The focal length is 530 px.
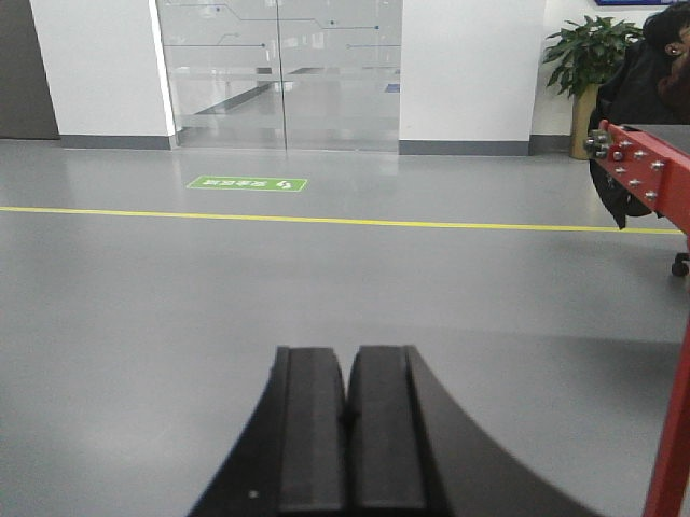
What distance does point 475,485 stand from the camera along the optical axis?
8.1cm

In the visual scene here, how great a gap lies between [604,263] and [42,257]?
2407mm

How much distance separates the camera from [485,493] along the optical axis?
3.13 inches

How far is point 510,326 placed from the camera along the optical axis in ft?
5.878

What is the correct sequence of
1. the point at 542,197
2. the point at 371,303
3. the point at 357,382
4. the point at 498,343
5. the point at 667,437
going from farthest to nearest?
the point at 542,197 > the point at 371,303 > the point at 498,343 > the point at 667,437 > the point at 357,382

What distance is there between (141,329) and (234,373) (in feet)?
1.457

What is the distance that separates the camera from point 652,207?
35.46 inches

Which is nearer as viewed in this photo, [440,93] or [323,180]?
[323,180]

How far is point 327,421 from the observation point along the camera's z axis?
0.101 m

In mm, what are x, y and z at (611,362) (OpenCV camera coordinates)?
(792, 360, 1601)

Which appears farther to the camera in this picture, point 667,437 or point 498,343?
point 498,343

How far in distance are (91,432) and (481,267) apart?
1.511 metres

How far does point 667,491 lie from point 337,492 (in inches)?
37.49

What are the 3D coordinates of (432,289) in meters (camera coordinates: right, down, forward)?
(0.338, 0.184, 2.040)

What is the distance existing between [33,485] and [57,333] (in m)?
0.688

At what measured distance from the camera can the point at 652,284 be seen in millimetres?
2041

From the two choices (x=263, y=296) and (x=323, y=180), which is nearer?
(x=263, y=296)

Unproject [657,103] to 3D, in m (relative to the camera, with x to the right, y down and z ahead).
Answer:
(1.187, -0.522, 2.053)

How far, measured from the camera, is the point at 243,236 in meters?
2.573

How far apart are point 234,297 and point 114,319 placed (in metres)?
0.415

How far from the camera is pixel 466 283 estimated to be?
2080 mm

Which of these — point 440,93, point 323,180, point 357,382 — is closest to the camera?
point 357,382

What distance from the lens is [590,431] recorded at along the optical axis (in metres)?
1.348
